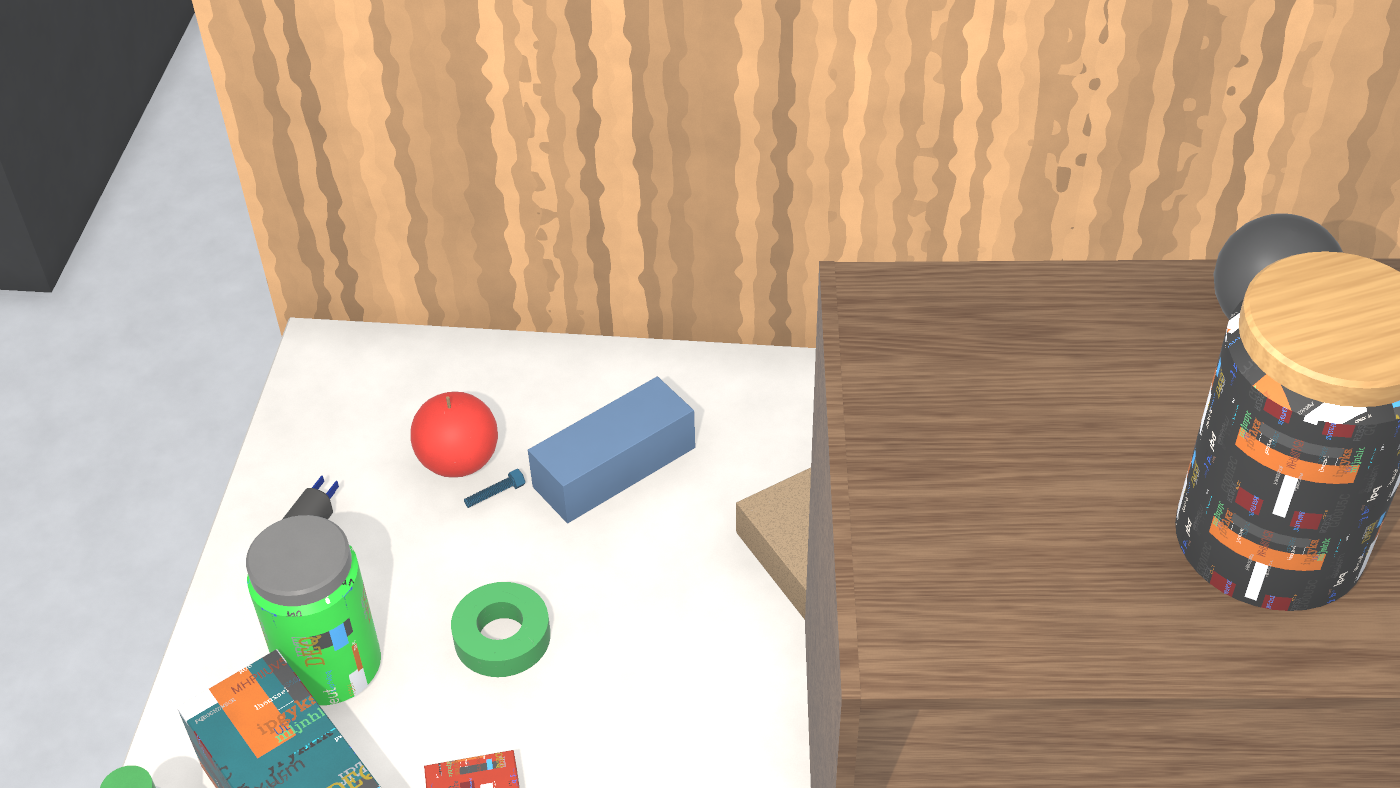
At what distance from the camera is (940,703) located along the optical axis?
2.616ft

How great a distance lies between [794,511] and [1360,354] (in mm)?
586

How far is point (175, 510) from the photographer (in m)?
2.163

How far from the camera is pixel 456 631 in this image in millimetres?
1220

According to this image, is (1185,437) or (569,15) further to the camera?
(569,15)

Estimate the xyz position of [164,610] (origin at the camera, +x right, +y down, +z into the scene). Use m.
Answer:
(-0.619, 0.250, 2.060)

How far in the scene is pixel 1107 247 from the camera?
132.1cm

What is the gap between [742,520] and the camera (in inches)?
50.25

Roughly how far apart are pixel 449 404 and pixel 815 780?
408mm

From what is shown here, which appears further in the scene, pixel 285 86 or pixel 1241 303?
pixel 285 86

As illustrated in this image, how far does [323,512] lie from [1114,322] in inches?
24.21

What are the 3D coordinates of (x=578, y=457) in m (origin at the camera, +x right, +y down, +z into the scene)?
(-0.088, 0.046, 1.295)

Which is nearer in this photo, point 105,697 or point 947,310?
point 947,310

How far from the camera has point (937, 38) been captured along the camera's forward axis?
120.2 cm

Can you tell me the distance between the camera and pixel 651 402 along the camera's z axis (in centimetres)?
133.1

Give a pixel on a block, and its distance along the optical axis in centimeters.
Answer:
(612, 449), 130.0 centimeters

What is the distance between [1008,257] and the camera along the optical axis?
133.8 cm

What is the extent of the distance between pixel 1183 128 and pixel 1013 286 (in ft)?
1.083
